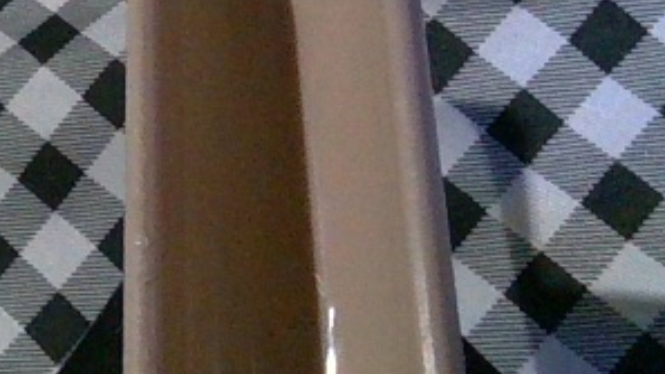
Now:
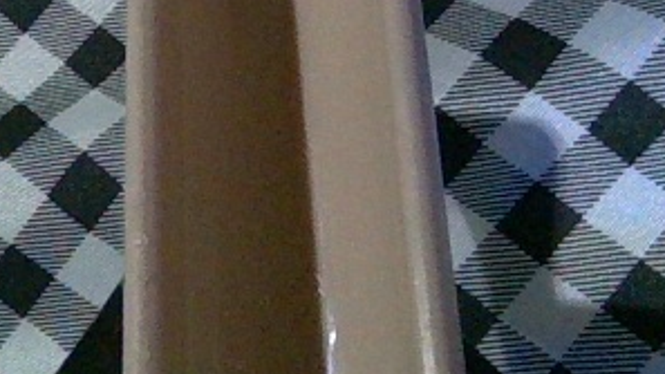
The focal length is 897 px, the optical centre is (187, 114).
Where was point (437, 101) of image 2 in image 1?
[436, 17]
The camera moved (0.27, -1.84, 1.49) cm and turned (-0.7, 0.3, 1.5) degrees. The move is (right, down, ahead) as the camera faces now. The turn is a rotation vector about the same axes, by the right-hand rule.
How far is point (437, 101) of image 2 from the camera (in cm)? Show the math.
Same point in image 1: (436, 17)
Lens distortion: small
Corrected for the turn = (436, 17) rotated by (0.7, -0.3, -1.5) degrees = (429, 0)
Shift in y = 0 - 101 = -101 px
Pixels from centre = 0 - 114 = -114 px
Depth = (focal length * move down - pixels from centre * move ahead) / shift = (897 * (-1.84) - (-114) * 1.49) / (-101) = (-1650.48 - (-169.86)) / (-101) = -1480.62 / (-101) = 14.7 cm
